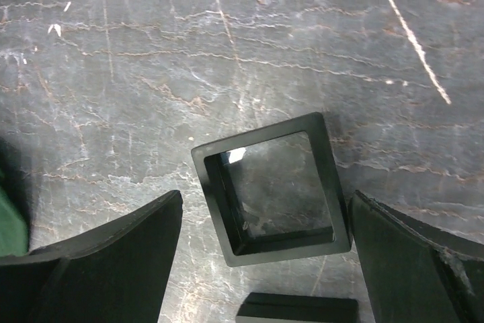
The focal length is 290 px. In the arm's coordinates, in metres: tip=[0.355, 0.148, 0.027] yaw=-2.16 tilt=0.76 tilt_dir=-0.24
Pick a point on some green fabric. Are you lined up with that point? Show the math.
Green fabric: at (5, 225)
Spot straight below the gripper: (274, 186)
Gap right in the picture ~ -0.235 m
Gap up in the picture ~ -0.051 m
Picture right, in the arm's axes = (cos(yaw), sin(yaw)) = (cos(-2.16), sin(-2.16)) = (-0.556, -0.831)
Picture up, in the arm's axes = (-sin(yaw), cos(yaw)) = (0.831, -0.556)
Move = gap right * picture right + gap up * picture up = -0.235 * (-0.556, -0.831) + (-0.051) * (0.831, -0.556) = (0.088, 0.224) m
Target = tip + move = (0.355, 0.148) + (0.088, 0.224) = (0.443, 0.372) m
Distance to move = sqrt(0.088**2 + 0.224**2) = 0.241 m
Lined up (within 0.02 m)? 0.241 >= 0.02, so no
